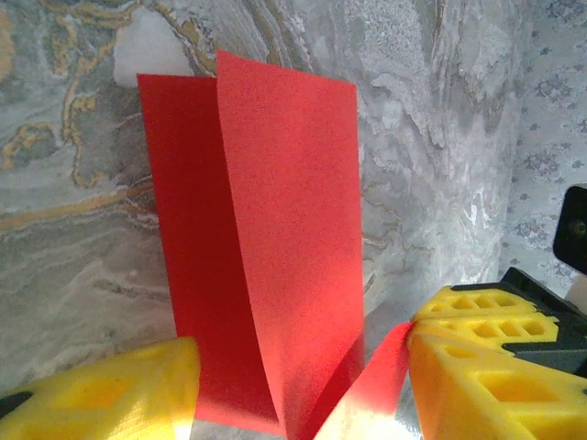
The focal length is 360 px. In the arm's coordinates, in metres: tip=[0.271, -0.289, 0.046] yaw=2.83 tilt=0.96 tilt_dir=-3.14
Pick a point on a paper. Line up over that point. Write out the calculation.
Paper: at (231, 260)
Spot straight below the gripper: (267, 341)
Error right in the picture ≈ -0.010 m
Error up in the picture ≈ 0.025 m
Picture right, in the arm's axes = (cos(yaw), sin(yaw)) = (cos(2.83), sin(2.83)) = (-0.952, 0.307)
Picture up, in the arm's axes = (-sin(yaw), cos(yaw)) = (-0.307, -0.952)
Move = error right × picture right + error up × picture up = -0.010 × (-0.952, 0.307) + 0.025 × (-0.307, -0.952) = (0.002, -0.027) m
Target = tip + move = (0.271, -0.289) + (0.002, -0.027) = (0.273, -0.316) m
Distance to move = √(0.002² + (-0.027)²) = 0.027 m
Lined up before the move (within 0.02 m)? 0.027 ≥ 0.02, so no
